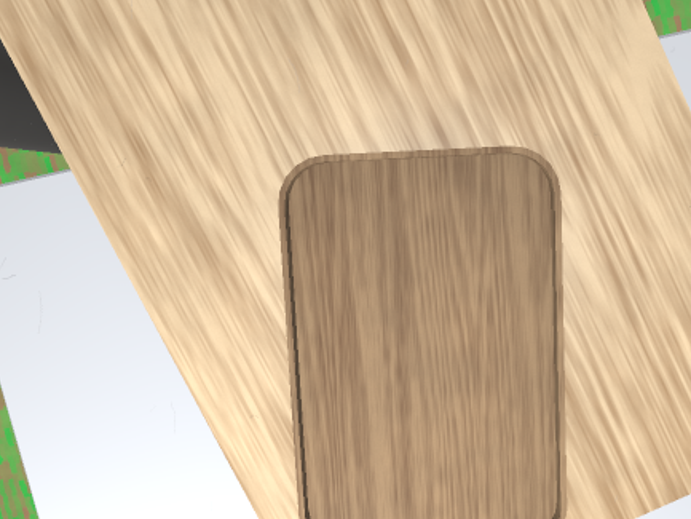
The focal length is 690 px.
1. Point x=169, y=301 — depth?
Roughly 17.9 inches.
2. If I drew a straight line from the tray at x=426, y=350 to point x=169, y=301, how long would it be?
Roughly 6.6 inches.
3. How much distance separates the camera from point x=517, y=289?
Roughly 16.8 inches.
4. How far into the scene is the tray at x=426, y=350, counting from the camera?
Roughly 17.2 inches.
5. Give me the depth of point x=543, y=336.
Roughly 16.8 inches.
